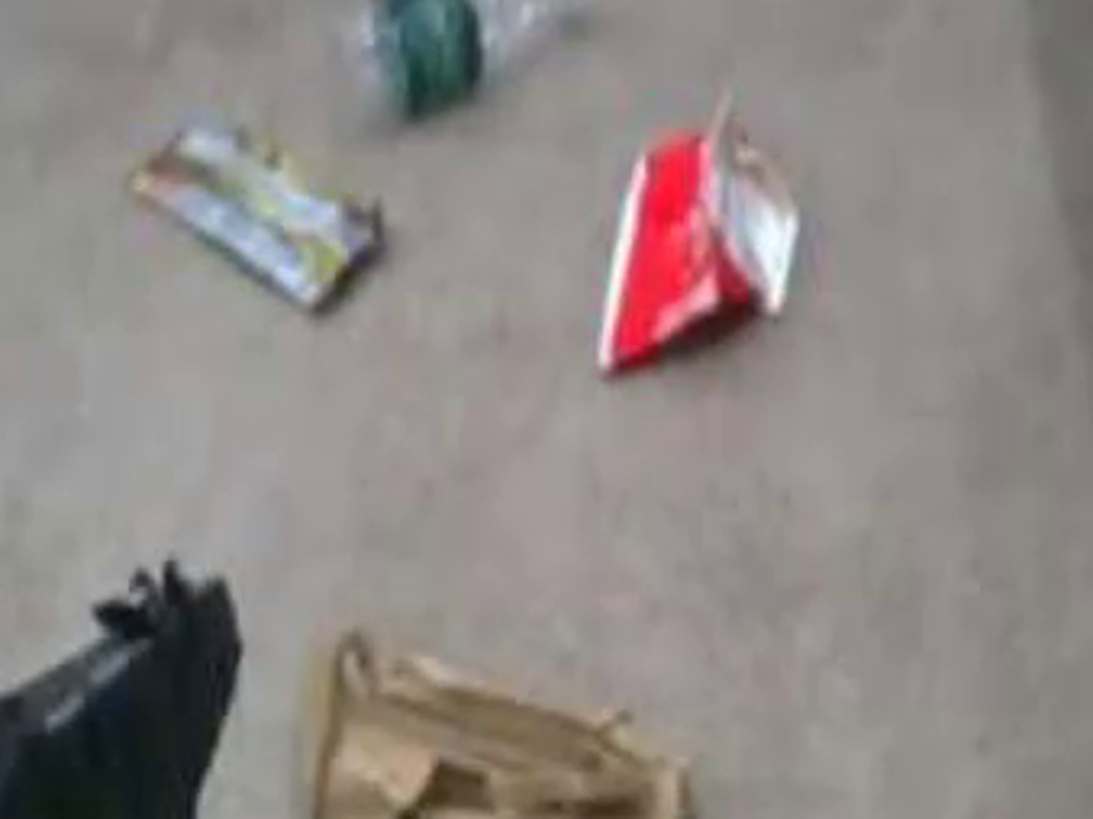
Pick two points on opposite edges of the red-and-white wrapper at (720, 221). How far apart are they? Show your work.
Real span ≈ 10.9 cm
Edges: (609, 264), (790, 195)
Span in pixels = √((790 − 609)² + (264 − 195)²) = 194 px
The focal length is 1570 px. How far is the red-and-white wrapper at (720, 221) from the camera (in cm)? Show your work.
Depth = focal length × real span / span in pixels = 1570 × 10.9 / 194 = 88.2 cm
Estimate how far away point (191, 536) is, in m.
0.796
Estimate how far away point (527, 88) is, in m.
1.033
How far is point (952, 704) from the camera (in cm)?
68.5
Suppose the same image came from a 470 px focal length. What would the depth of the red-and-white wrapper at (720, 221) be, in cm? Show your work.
Depth = focal length × real span / span in pixels = 470 × 10.9 / 194 = 26.4 cm
